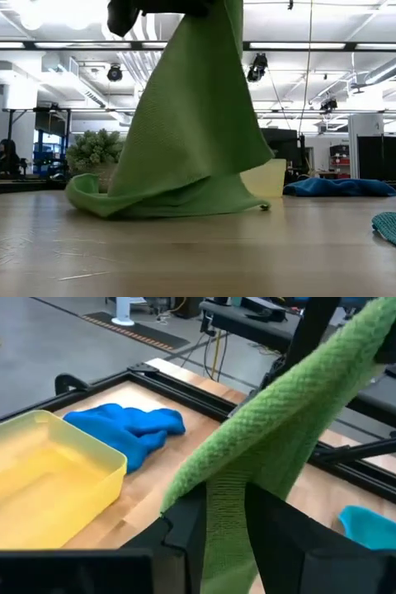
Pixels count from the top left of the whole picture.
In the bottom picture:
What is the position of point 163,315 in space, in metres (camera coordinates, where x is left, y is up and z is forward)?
(0.542, 2.059, 4.241)

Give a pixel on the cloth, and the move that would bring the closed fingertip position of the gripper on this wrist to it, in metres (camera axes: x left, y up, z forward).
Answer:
(223,502), offset (0.001, -0.002, -0.003)

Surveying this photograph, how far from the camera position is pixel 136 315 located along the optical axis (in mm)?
4075

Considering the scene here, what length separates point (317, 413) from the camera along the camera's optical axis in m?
0.09

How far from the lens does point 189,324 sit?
422.6cm

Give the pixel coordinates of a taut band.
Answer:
(307, 387)

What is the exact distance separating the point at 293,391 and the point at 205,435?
1.575ft

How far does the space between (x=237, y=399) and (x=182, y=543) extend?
670 millimetres

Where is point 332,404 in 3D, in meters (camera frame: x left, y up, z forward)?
(-0.044, 0.013, 0.086)

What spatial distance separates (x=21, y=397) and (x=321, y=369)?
7.908ft

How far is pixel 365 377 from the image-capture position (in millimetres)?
83

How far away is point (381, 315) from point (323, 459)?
0.50m

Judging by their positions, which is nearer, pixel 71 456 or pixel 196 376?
pixel 71 456

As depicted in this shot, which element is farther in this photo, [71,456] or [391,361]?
[71,456]

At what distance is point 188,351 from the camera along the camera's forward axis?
3.33 m

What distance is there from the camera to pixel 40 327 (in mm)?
3121

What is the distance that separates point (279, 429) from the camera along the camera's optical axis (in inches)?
3.68

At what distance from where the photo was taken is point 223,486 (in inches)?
4.04

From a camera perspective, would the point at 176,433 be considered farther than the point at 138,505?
Yes
